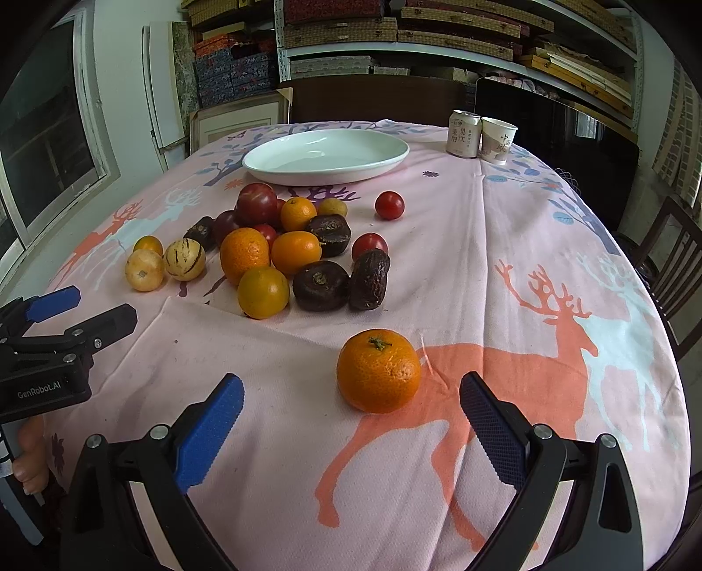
Side to side, the width of the lone orange is about 0.043 m.
